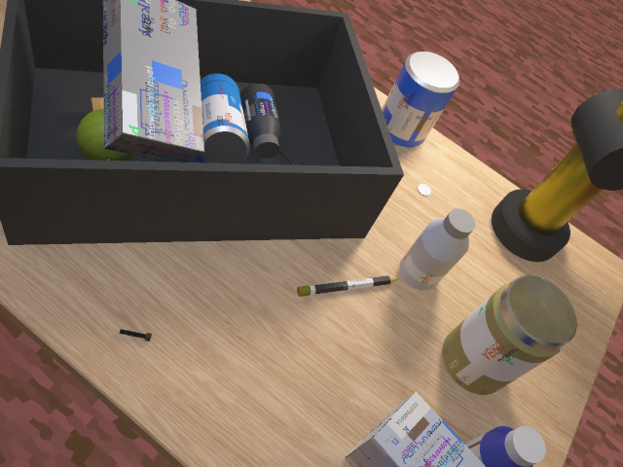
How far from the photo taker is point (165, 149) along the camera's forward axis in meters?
0.55

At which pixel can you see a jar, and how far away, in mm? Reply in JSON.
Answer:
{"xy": [509, 335], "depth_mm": 508}

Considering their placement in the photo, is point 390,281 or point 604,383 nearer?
point 390,281

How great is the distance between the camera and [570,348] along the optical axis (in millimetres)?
663

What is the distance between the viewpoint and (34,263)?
1.802 ft

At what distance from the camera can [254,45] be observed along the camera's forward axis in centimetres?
71.4

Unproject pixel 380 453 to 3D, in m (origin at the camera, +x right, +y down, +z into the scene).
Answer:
(0.057, 0.182, 0.468)

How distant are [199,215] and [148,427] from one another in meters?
0.20

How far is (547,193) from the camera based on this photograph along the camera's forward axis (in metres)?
0.67

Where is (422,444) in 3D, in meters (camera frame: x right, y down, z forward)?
(0.093, 0.176, 0.471)

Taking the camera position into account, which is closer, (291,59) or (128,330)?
(128,330)

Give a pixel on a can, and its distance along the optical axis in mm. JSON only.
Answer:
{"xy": [419, 97], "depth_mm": 705}

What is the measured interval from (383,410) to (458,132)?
73.85 inches

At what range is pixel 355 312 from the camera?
2.012ft

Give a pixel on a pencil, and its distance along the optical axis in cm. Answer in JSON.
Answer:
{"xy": [345, 285], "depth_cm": 61.7}

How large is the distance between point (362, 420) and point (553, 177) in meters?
0.35

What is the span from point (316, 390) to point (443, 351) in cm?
14.8

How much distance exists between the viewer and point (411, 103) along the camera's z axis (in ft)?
2.35

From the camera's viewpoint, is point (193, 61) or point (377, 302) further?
point (377, 302)

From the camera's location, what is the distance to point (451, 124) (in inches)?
90.03
